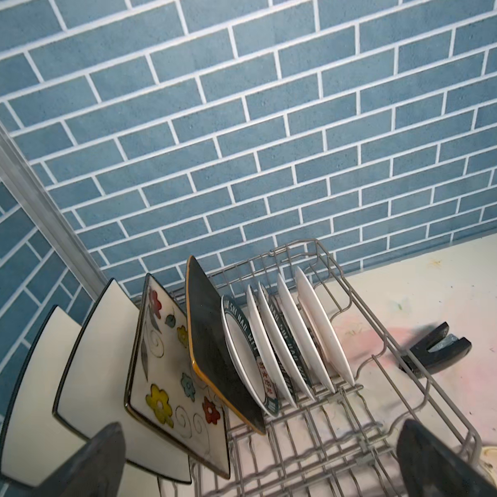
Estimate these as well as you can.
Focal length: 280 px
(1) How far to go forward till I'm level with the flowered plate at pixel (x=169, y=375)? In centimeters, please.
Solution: 20 centimeters
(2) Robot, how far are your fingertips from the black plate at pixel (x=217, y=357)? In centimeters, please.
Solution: 27 centimeters
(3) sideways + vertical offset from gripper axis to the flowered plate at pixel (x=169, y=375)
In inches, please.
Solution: Left: 5 inches, down: 7 inches
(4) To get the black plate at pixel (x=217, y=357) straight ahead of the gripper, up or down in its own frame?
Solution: Down
